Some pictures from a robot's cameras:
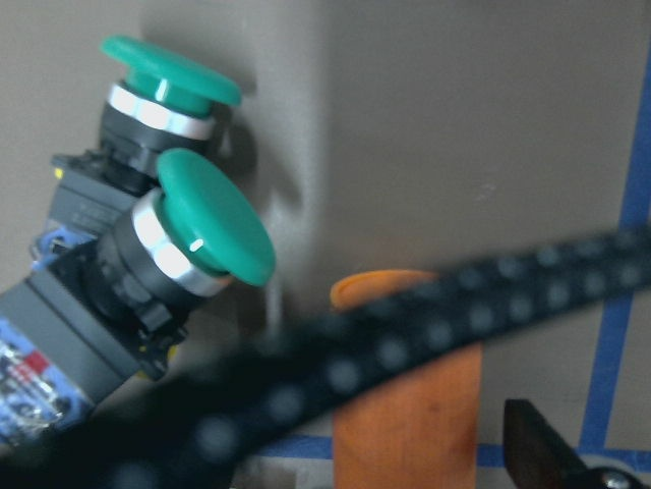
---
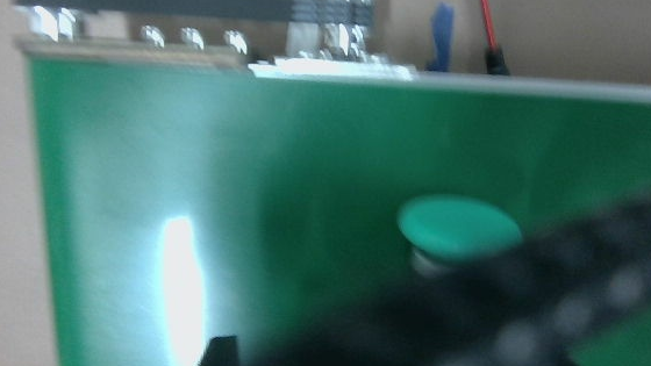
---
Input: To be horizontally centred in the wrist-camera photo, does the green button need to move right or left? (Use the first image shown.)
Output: right
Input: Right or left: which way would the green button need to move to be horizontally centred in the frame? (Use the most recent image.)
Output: left
